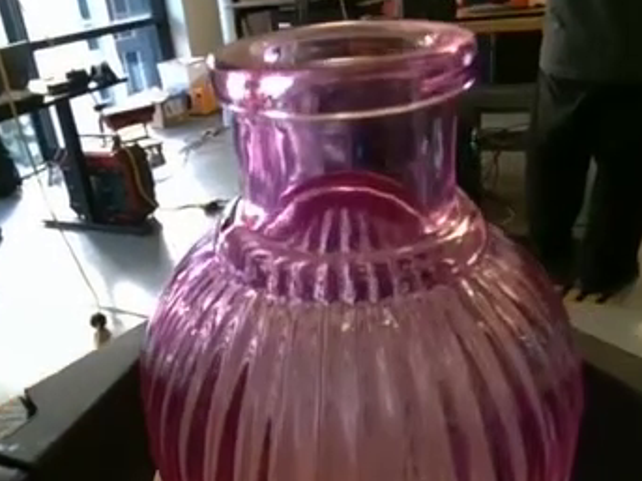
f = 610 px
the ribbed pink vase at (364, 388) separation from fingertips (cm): 3.6
